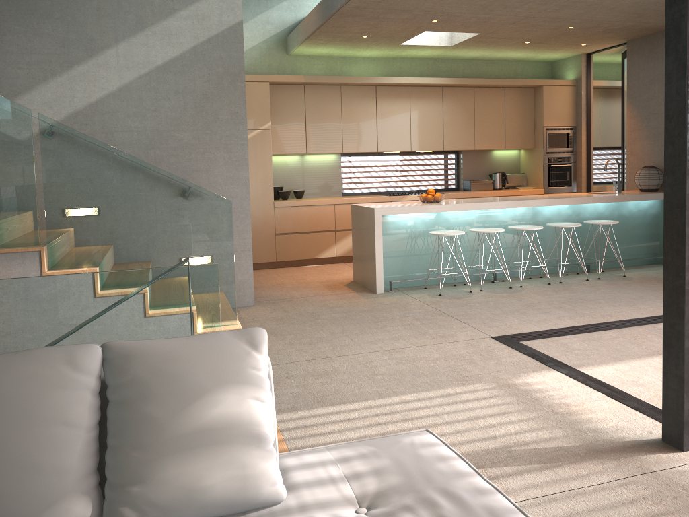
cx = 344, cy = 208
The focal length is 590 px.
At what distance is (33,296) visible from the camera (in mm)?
2142

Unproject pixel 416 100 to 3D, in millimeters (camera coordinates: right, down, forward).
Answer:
(1057, -1577, 8693)

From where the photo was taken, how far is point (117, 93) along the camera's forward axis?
538cm

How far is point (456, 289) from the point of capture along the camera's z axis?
632 centimetres

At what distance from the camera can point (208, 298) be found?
232 cm

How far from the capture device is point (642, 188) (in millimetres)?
7656

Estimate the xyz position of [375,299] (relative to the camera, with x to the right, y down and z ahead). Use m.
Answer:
(0.31, 0.91, 5.96)

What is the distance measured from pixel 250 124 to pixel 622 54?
5.77m

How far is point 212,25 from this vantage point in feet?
18.4

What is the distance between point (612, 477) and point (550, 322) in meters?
2.49

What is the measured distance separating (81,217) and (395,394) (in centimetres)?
245

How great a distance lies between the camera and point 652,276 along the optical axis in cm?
672

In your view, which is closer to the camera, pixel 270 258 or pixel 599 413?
pixel 599 413

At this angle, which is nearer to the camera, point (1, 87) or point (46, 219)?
point (46, 219)

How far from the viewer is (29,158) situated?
4013 millimetres

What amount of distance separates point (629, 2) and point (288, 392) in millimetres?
5306

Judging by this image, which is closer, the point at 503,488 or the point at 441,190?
the point at 503,488

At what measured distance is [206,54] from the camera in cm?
559

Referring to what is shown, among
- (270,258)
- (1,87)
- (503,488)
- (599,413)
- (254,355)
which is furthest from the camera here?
(270,258)

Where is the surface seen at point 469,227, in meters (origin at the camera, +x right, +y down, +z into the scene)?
(1.42, 0.22, 6.71)

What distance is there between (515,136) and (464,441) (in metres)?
7.04

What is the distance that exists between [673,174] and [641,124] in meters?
5.98

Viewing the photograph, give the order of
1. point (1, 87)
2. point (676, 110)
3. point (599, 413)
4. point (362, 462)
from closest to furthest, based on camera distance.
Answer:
point (362, 462) → point (676, 110) → point (599, 413) → point (1, 87)
